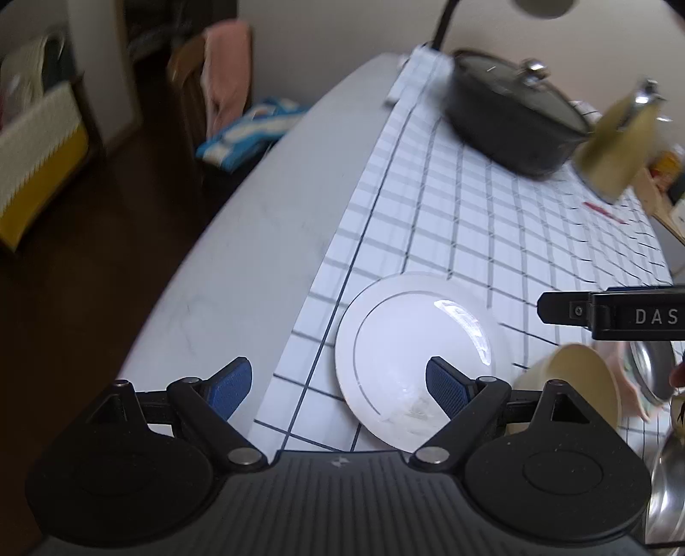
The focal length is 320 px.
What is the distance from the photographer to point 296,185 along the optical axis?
0.336 metres

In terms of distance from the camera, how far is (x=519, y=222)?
1.197 feet

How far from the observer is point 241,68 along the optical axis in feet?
2.447

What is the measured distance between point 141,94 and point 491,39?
7.876ft

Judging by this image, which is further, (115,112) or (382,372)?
(115,112)

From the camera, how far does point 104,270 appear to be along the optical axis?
1.017m

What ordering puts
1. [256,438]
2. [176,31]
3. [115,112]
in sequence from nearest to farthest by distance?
[256,438] < [115,112] < [176,31]

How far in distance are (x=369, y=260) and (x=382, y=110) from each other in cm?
31.2

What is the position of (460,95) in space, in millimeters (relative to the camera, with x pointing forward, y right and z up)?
(398, 183, 286)

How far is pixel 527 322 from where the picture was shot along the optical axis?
284 millimetres

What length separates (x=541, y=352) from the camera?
0.267m

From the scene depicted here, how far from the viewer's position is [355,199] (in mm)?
335

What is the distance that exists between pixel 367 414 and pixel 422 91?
541 millimetres

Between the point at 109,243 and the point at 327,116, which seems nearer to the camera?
the point at 327,116

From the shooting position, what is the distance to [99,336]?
88.2 centimetres

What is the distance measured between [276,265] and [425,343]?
14.5 centimetres

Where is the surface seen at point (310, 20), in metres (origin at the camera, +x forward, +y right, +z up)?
(0.691, -0.082, 0.766)

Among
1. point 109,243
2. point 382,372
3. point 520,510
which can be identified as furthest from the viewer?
point 109,243

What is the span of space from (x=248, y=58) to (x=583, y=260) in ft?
3.192

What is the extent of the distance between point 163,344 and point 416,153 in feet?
1.237

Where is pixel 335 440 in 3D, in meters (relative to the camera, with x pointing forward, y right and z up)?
(0.207, -0.003, -0.110)

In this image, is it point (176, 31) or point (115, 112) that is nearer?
point (115, 112)

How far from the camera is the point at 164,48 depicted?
81.17 inches
